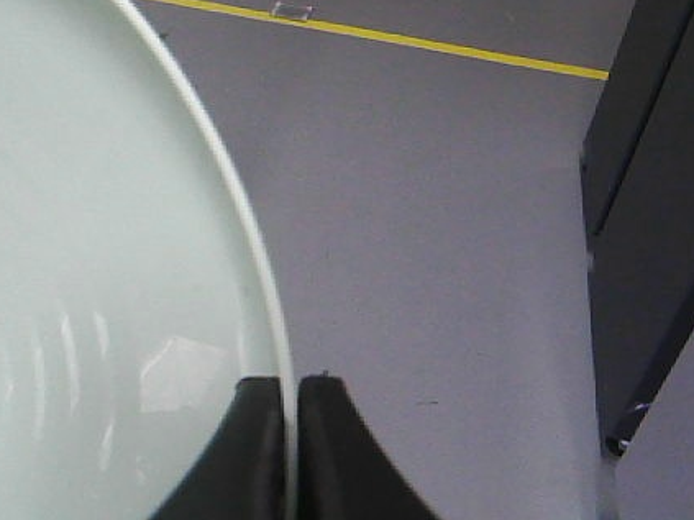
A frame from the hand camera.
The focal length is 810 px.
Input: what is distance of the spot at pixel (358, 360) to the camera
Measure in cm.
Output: 148.5cm
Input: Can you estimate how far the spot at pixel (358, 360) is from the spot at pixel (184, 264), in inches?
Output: 53.7in
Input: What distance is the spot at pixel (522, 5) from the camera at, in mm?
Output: 2744mm
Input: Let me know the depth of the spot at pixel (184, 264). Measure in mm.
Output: 135mm
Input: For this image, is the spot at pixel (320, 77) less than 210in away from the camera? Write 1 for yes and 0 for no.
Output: 1
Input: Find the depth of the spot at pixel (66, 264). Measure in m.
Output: 0.140m
